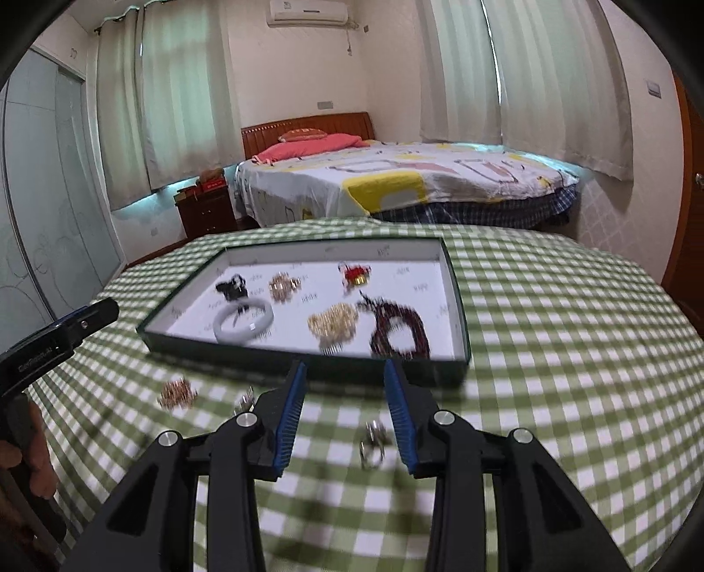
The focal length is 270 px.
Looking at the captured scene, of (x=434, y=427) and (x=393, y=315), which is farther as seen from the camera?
(x=393, y=315)

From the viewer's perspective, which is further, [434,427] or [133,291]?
[133,291]

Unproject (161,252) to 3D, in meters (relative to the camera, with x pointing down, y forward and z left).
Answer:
(-0.476, 2.130, 1.746)

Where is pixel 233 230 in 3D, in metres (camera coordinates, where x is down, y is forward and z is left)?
(-0.601, 2.092, 0.928)

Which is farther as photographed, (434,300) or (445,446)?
(434,300)

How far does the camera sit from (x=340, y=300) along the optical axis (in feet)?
0.965

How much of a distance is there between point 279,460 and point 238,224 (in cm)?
250.4

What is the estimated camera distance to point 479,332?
8.88 inches

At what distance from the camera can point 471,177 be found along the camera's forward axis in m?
0.709

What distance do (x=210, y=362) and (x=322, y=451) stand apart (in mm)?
139

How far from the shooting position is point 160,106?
144.6cm

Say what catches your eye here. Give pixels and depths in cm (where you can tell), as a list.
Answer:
- tray (458, 308): 21.3 cm
- ring (368, 447)
- checked tablecloth (550, 352): 18.7 cm

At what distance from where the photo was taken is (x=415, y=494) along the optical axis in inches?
4.85

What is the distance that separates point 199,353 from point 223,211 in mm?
2097

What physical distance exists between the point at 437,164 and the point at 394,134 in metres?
1.891

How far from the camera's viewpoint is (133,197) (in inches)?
67.20

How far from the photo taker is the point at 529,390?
164 millimetres

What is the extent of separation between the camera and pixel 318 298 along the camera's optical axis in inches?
11.86
